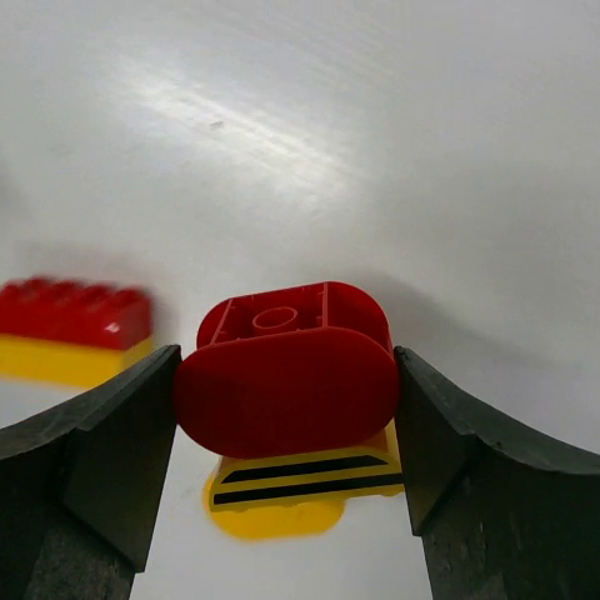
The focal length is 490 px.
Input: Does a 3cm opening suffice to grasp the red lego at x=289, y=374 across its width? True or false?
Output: false
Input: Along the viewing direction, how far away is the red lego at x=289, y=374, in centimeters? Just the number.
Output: 12.8
